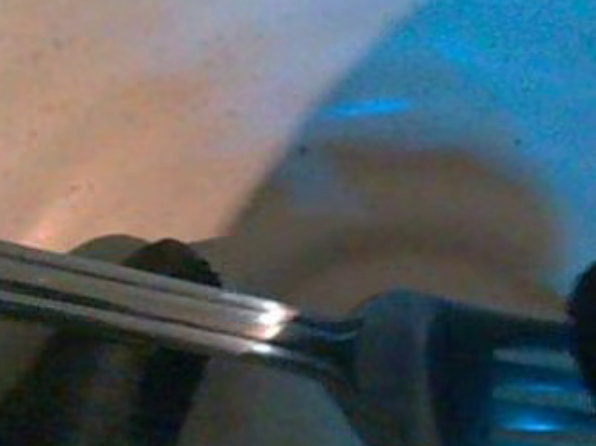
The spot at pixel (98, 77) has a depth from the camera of 11cm.
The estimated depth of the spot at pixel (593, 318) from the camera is 9cm.
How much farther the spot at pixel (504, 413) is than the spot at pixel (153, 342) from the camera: 2cm.
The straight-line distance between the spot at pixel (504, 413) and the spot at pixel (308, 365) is 3cm.
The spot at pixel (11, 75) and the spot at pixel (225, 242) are 4cm apart.
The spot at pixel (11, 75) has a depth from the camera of 10cm.
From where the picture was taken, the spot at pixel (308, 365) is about 10cm away.
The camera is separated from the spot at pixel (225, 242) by 12cm.
